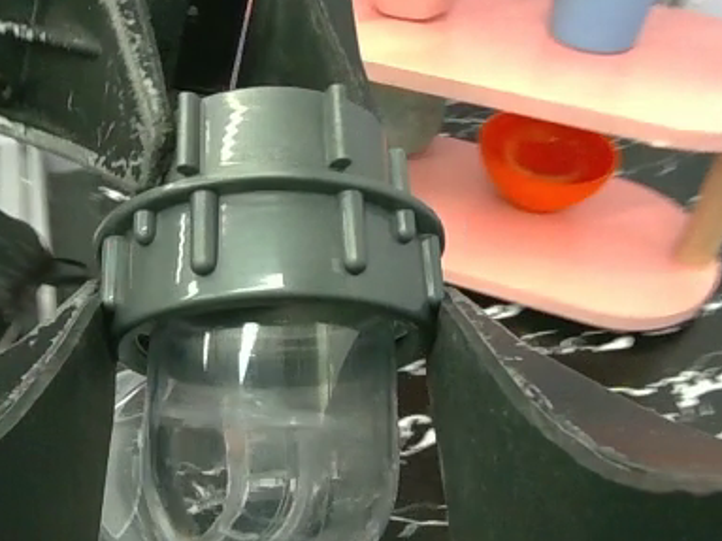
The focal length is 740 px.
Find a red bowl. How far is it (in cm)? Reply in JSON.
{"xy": [543, 164], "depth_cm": 63.2}
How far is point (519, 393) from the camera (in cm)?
9.4
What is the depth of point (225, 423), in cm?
11.7
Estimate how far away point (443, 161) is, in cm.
68.6
